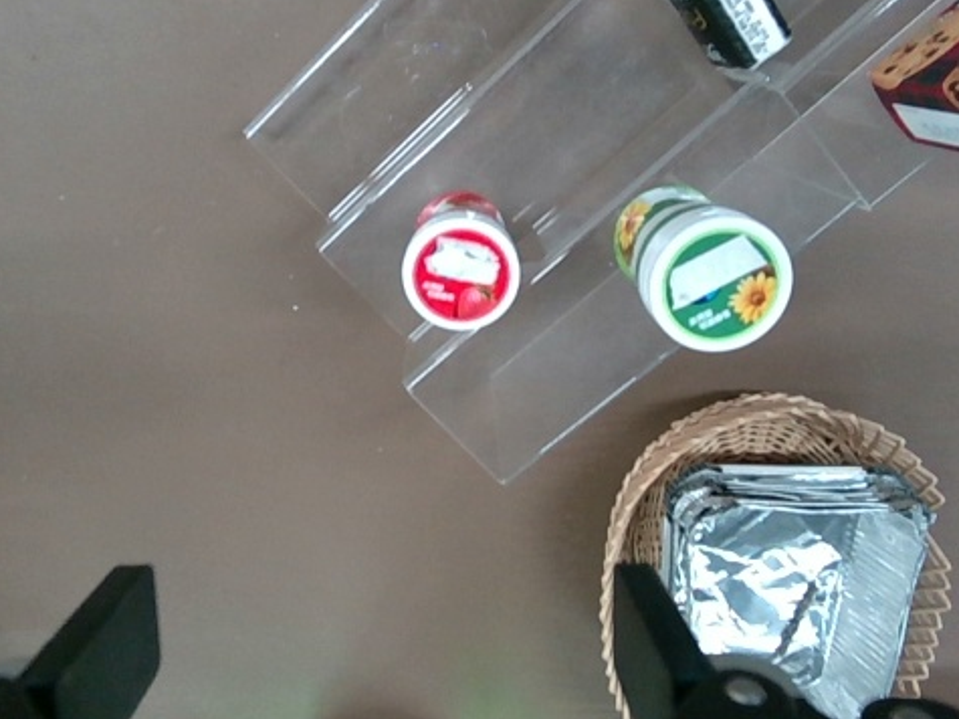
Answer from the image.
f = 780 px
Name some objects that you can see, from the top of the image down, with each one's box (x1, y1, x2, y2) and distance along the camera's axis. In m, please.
- white round object: [634, 204, 793, 353], 0.296 m
- white round object: [402, 210, 521, 331], 0.362 m

